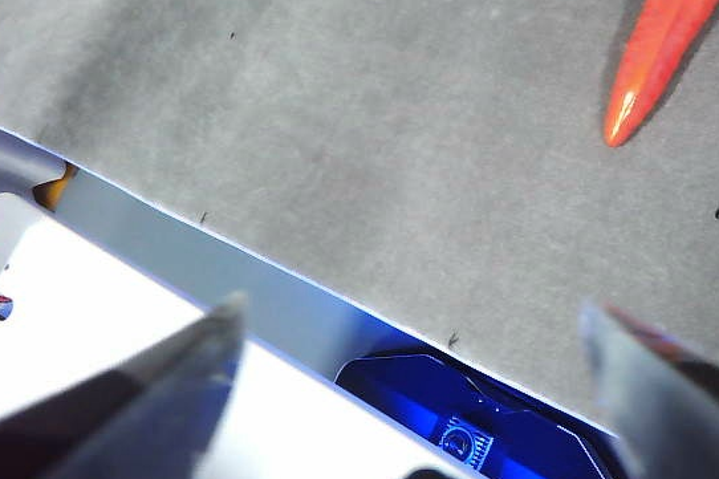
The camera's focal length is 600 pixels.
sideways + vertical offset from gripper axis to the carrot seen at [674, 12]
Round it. Right by 14cm, up by 5cm.
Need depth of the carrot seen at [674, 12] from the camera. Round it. 33cm.
